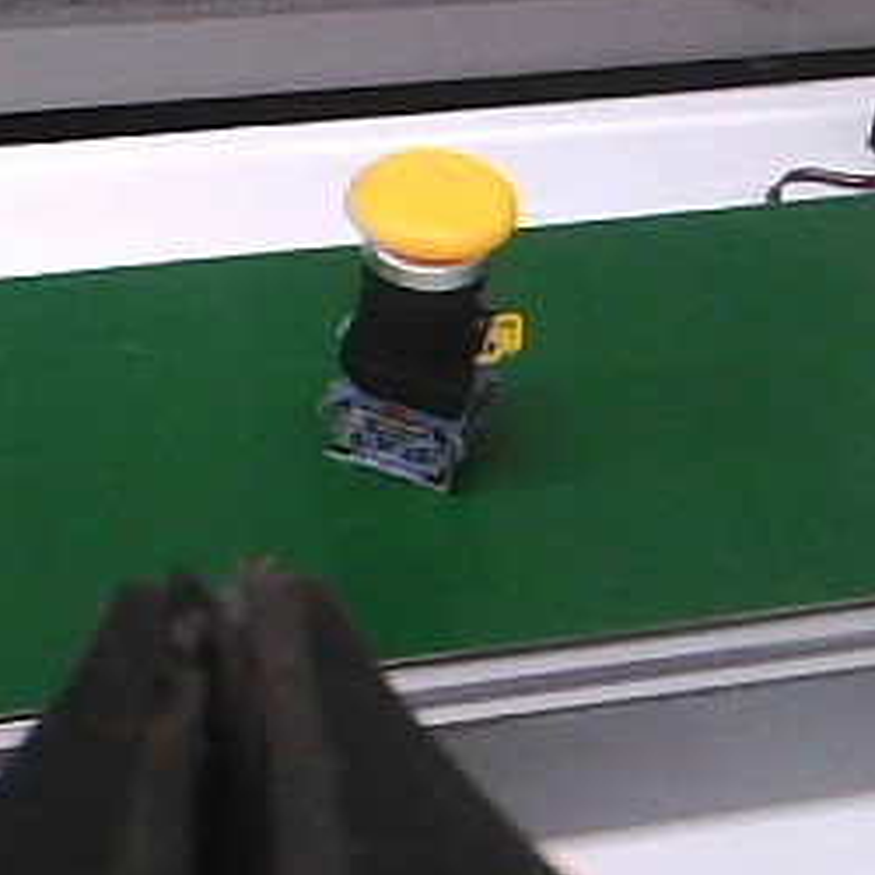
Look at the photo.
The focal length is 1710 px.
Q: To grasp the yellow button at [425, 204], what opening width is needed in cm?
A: 3.7 centimetres
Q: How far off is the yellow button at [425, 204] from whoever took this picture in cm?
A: 37.7 centimetres
